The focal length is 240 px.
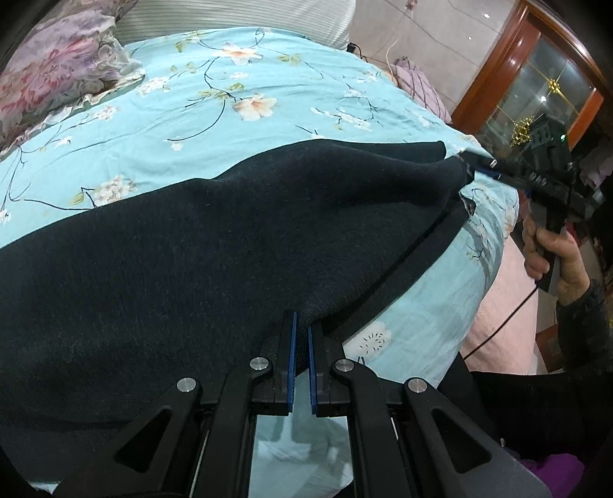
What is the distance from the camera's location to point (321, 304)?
0.419 ft

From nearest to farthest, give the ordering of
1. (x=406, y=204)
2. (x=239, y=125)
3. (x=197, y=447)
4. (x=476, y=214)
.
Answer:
(x=197, y=447), (x=406, y=204), (x=239, y=125), (x=476, y=214)

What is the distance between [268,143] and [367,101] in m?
0.267

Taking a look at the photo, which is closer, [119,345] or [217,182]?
[119,345]

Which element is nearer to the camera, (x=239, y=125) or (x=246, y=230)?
(x=246, y=230)

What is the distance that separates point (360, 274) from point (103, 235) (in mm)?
159

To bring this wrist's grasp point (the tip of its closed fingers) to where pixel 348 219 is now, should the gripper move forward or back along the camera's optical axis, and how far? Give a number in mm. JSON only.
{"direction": "forward", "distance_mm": 27}

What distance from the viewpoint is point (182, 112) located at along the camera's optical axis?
0.223 m

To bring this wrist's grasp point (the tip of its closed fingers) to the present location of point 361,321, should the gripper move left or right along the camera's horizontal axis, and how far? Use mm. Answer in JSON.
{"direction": "right", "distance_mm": 40}

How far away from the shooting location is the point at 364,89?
402mm

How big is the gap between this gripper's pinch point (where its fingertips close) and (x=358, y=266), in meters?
0.049

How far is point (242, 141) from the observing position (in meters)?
0.216

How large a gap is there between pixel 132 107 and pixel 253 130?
0.196 meters

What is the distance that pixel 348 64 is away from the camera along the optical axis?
19.18 inches

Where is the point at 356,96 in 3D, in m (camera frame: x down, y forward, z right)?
(-0.295, 0.351, 0.101)

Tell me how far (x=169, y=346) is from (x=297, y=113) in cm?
29.9

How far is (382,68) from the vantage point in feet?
3.295

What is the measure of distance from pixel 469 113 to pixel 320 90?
168.2 cm

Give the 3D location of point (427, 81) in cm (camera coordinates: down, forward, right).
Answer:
(-115.3, 105.8, 82.6)

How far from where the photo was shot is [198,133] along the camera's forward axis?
0.694 ft

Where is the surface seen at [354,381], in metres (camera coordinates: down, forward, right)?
(0.039, 0.066, 0.017)

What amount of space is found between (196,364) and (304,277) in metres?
0.077

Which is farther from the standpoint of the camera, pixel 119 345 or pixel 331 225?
pixel 331 225

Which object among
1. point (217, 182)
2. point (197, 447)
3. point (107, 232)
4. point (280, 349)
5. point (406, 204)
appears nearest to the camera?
point (197, 447)

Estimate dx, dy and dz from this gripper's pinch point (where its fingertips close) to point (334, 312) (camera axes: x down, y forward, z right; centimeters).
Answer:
(-0.4, 0.1, 1.9)

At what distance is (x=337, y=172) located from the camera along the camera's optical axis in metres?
0.154

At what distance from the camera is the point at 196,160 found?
193 mm
